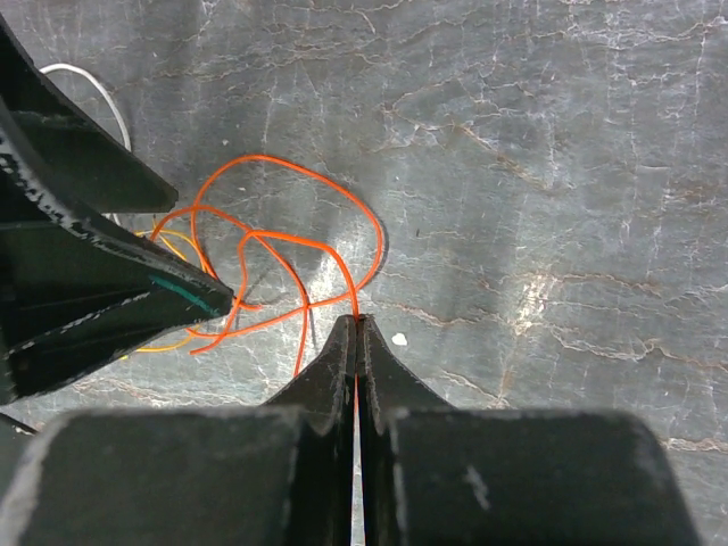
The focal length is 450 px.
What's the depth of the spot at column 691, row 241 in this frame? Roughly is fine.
Around 0.18 meters.
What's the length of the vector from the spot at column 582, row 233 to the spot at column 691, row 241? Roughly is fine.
About 0.04 meters, straight-line.
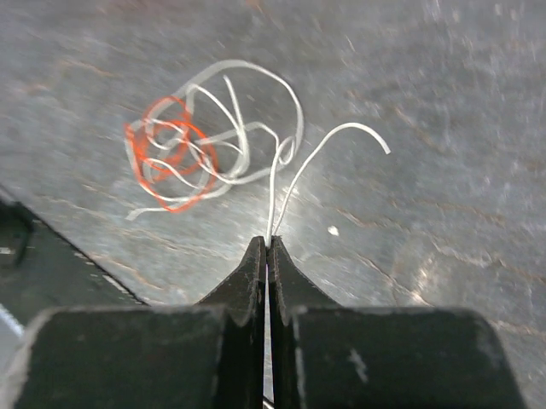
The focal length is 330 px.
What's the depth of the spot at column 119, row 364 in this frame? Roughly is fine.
Around 0.03 meters.
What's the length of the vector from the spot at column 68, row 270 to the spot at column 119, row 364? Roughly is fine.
About 0.39 meters, straight-line.
